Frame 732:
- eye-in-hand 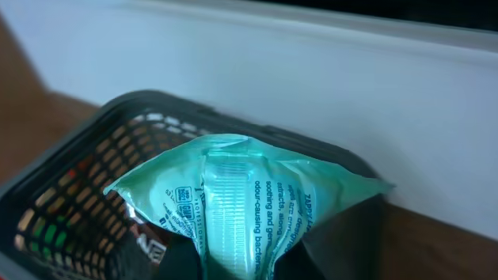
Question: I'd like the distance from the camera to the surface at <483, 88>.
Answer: roughly 35.6 centimetres

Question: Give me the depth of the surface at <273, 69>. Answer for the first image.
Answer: roughly 48.1 centimetres

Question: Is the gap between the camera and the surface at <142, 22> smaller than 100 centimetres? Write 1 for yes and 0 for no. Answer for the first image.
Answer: 1

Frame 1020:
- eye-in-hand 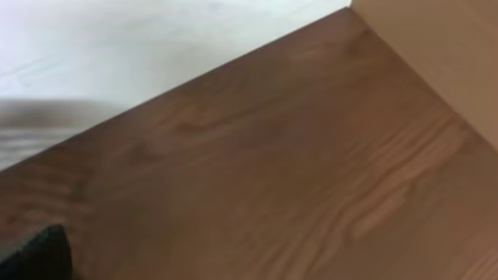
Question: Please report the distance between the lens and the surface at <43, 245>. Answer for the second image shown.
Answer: roughly 8.7 centimetres

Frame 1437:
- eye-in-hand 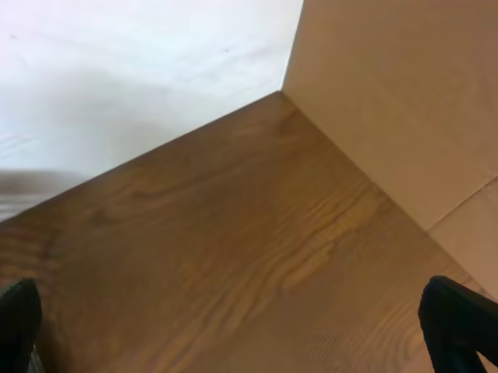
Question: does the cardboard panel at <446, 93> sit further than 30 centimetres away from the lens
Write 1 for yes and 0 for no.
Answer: 1

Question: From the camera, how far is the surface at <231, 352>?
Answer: roughly 47.7 centimetres

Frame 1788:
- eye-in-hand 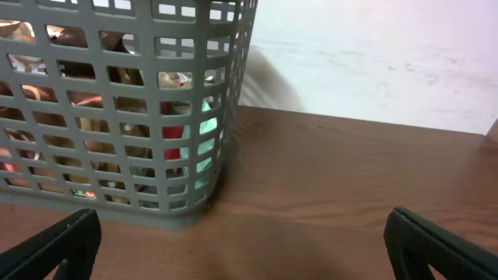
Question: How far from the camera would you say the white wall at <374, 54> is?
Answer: roughly 55.0 centimetres

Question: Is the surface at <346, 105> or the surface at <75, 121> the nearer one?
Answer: the surface at <75, 121>

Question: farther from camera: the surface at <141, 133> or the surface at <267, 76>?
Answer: the surface at <267, 76>

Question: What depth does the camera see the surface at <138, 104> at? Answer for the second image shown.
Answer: roughly 64.3 centimetres

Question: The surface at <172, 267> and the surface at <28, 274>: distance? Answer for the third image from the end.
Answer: roughly 46.1 centimetres

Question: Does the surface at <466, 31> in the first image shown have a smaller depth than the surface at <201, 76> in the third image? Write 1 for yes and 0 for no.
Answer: 1

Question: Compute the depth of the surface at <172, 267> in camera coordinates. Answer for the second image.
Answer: roughly 52.1 centimetres

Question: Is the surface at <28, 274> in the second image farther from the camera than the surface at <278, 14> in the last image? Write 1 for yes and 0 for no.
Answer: 0

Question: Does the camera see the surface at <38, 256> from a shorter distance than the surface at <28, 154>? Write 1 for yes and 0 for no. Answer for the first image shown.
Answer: 1

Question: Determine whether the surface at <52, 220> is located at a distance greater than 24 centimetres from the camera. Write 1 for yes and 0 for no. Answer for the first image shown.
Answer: 1

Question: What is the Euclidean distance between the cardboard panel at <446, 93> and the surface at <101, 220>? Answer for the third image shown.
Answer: roughly 55.9 centimetres

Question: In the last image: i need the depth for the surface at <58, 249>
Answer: roughly 7.1 centimetres

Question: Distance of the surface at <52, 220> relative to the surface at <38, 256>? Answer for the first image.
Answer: roughly 4.7 centimetres

